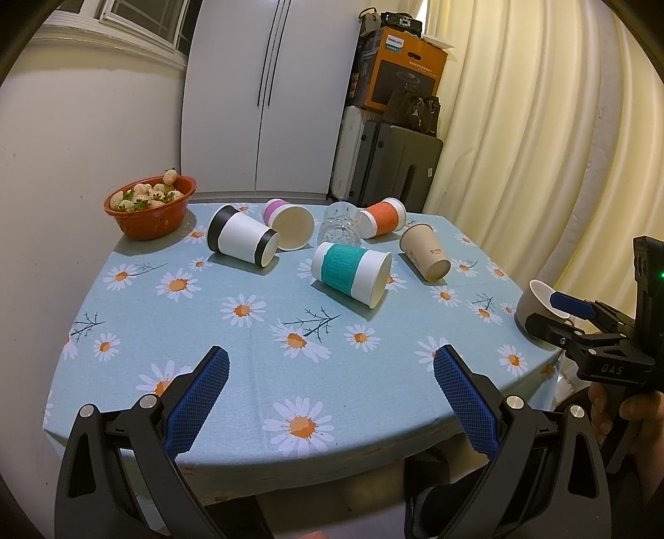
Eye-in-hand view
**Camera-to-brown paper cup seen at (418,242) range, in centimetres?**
41.6cm

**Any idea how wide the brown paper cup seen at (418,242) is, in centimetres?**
5.8cm

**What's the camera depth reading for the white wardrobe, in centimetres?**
111.6cm

